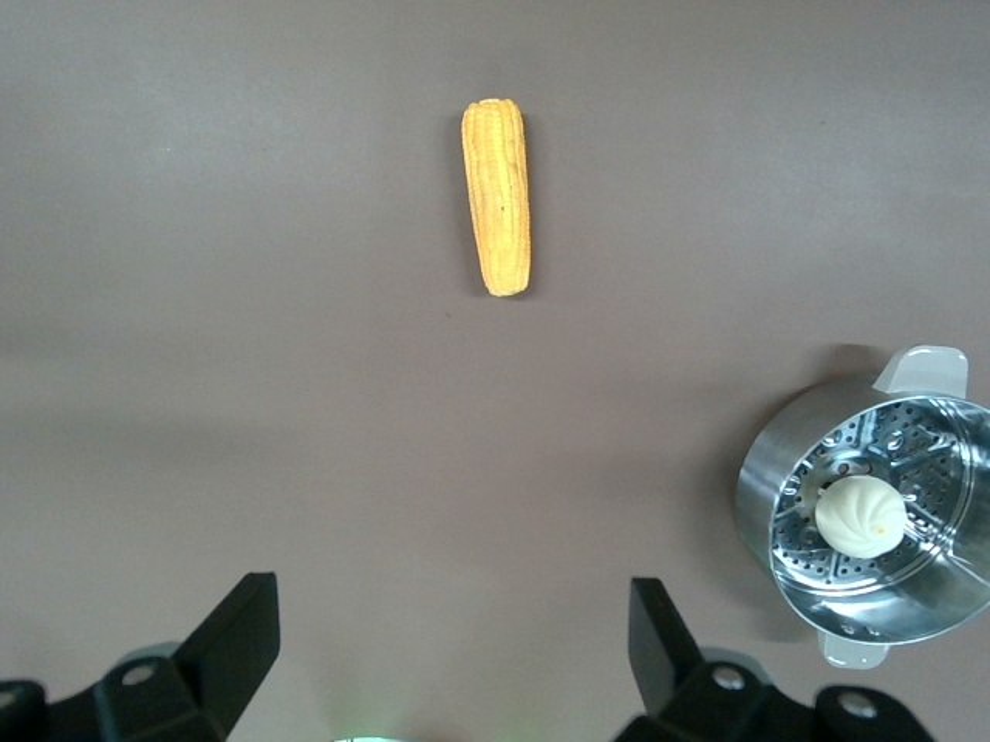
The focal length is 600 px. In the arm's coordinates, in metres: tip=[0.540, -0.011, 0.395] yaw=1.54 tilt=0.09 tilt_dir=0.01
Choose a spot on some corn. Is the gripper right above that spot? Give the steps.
Corn: pixel (498, 194)
Where the gripper would land: (480, 348)
Offset right in the picture: about 0.017 m
Offset up in the picture: about 0.133 m
Picture right, in the arm's axes = (cos(yaw), sin(yaw)) = (cos(1.54), sin(1.54)) = (0.031, 1.000)
Picture up, in the arm's axes = (-sin(yaw), cos(yaw)) = (-1.000, 0.031)
Move = offset right * picture right + offset up * picture up = 0.017 * (0.031, 1.000) + 0.133 * (-1.000, 0.031) = (-0.132, 0.021) m
New position = tip + move = (0.540, -0.011) + (-0.132, 0.021) = (0.408, 0.010) m
Distance to move = sqrt((-0.132)^2 + 0.021^2) = 0.134 m
Lined up (within 0.02 m)? 0.134 >= 0.02, so no
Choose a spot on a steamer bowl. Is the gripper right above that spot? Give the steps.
Steamer bowl: pixel (766, 495)
Where the gripper would land: (480, 348)
Offset right in the picture: about 0.251 m
Offset up in the picture: about -0.127 m
Picture right, in the arm's axes = (cos(yaw), sin(yaw)) = (cos(1.54), sin(1.54)) = (0.031, 1.000)
Picture up, in the arm's axes = (-sin(yaw), cos(yaw)) = (-1.000, 0.031)
Move = offset right * picture right + offset up * picture up = 0.251 * (0.031, 1.000) + (-0.127) * (-1.000, 0.031) = (0.135, 0.247) m
New position = tip + move = (0.540, -0.011) + (0.135, 0.247) = (0.675, 0.236) m
Distance to move = sqrt(0.135^2 + 0.247^2) = 0.281 m
Lined up (within 0.02 m)? 0.281 >= 0.02, so no
